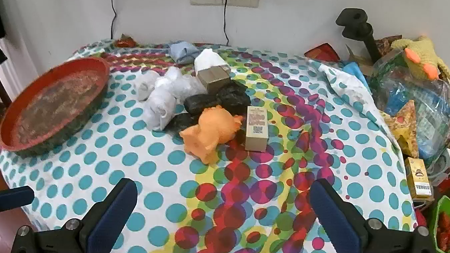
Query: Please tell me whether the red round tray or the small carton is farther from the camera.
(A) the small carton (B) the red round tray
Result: (B) the red round tray
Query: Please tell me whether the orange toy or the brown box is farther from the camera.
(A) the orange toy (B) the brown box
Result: (B) the brown box
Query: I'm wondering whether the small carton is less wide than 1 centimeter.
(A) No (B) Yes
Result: (A) No
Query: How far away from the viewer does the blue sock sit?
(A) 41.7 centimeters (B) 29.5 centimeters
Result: (A) 41.7 centimeters
